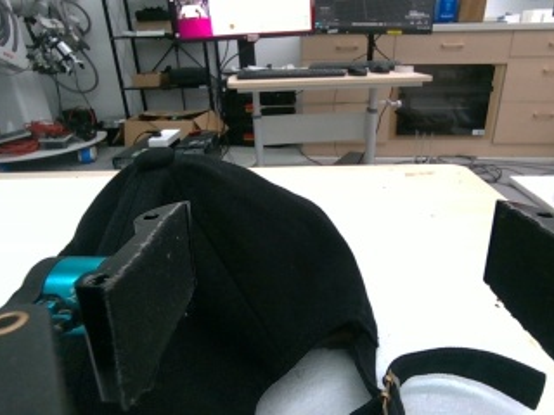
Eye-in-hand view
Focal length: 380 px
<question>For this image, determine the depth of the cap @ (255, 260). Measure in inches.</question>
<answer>6.3 in</answer>
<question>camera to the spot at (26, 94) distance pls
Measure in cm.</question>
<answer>274.9 cm</answer>
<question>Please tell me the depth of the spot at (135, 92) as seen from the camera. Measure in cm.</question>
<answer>334.2 cm</answer>
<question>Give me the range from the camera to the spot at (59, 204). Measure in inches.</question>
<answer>15.8 in</answer>
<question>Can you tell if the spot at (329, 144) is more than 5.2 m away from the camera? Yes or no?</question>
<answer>no</answer>
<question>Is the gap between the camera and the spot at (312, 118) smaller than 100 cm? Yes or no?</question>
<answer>no</answer>
